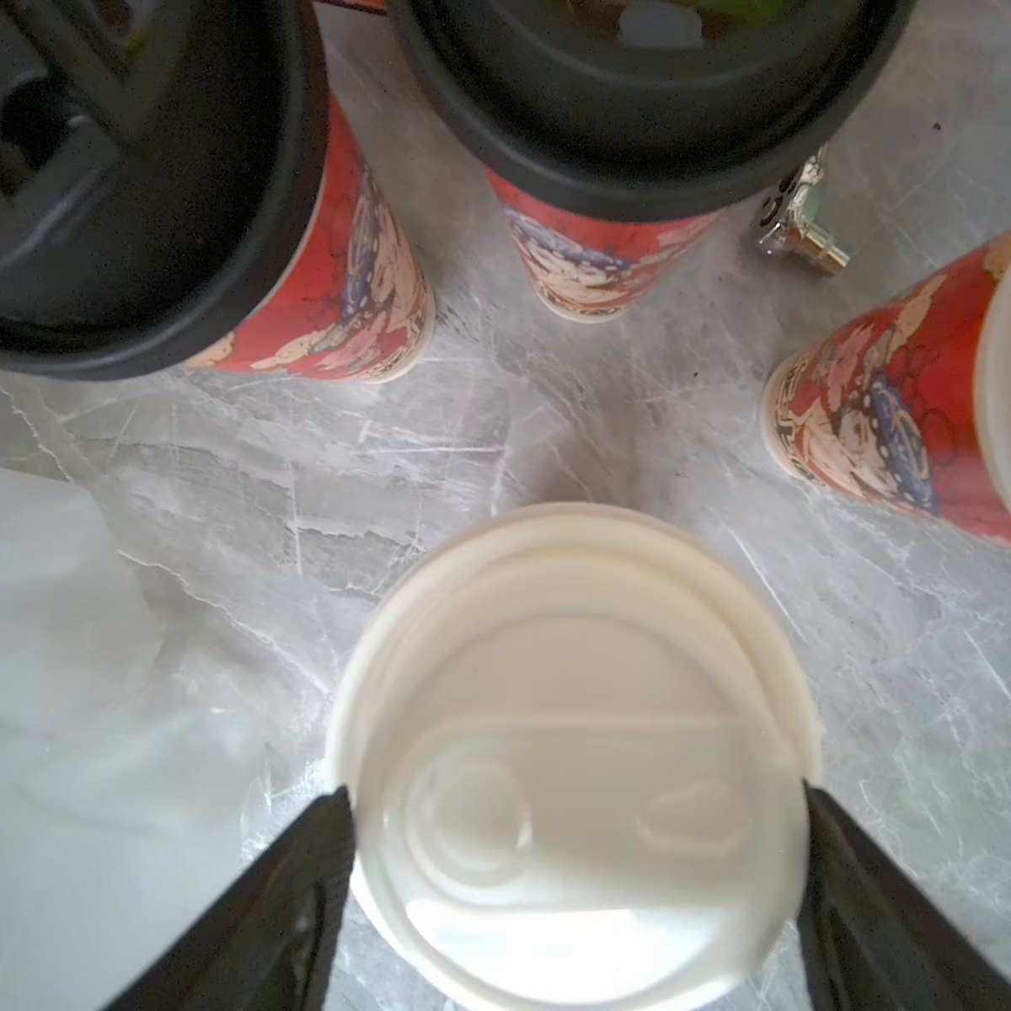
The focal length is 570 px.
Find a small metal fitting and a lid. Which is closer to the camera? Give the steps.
Small metal fitting: pixel (797, 225), depth ~ 23.6 cm
Lid: pixel (574, 789), depth ~ 8.8 cm
Compare the depths: 8.8 < 23.6
Closer to the camera: lid
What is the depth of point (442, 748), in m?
0.088
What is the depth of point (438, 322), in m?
0.260
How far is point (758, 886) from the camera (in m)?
0.088
